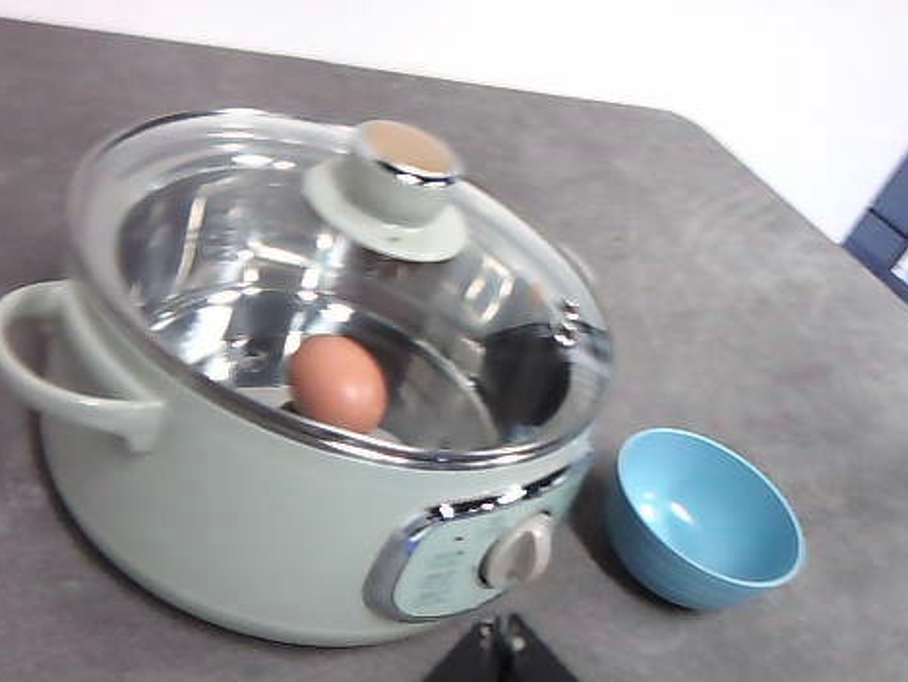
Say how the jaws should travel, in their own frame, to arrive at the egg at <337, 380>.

7.8 cm to the left, 3.7 cm down and 29.3 cm forward

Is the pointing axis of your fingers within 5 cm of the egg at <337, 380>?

no

